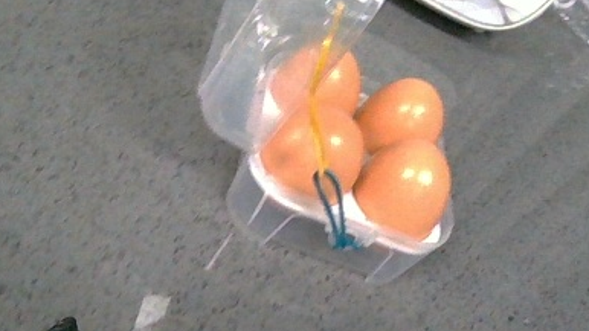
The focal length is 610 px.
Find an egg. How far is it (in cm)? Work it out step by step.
Pixel: (403, 186)
Opposite edges: (385, 226), (428, 141)
Size in pixels = sqrt((428 - 385)^2 + (226 - 141)^2) = 95 px
True size: about 4.2 cm
Depth = focal length * true size / size in pixels = 610 * 4.2 / 95 = 27.0 cm
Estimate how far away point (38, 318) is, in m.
0.21
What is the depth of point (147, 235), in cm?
25.1
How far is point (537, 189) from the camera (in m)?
0.41
